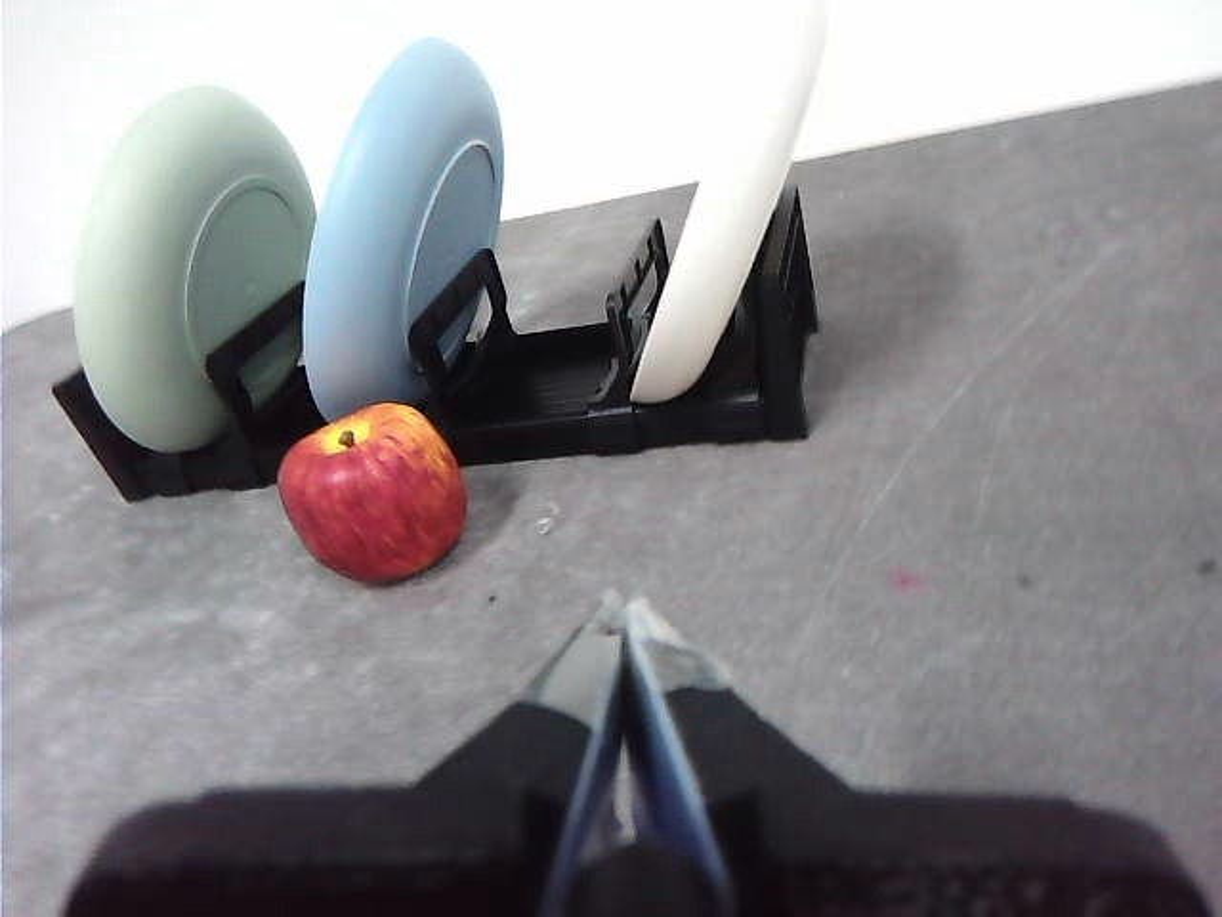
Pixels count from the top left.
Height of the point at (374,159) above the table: 15.6 centimetres.
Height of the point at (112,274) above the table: 13.7 centimetres.
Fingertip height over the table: 12.5 centimetres.
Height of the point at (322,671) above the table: 0.0 centimetres.
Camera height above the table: 21.7 centimetres.
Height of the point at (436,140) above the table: 15.1 centimetres.
